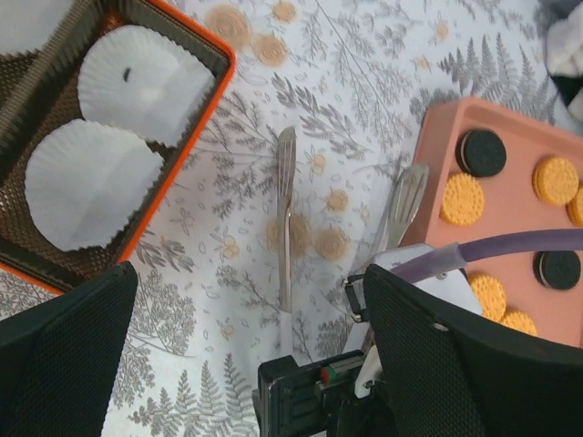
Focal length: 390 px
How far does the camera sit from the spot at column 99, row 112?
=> Around 281 millimeters.
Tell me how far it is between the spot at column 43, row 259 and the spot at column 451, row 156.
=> Around 333 millimeters.
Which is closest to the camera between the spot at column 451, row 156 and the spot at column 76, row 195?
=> The spot at column 76, row 195.
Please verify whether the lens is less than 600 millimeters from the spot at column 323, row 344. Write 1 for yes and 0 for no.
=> 1
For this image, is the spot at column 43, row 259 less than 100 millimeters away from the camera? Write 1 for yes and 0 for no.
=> 0
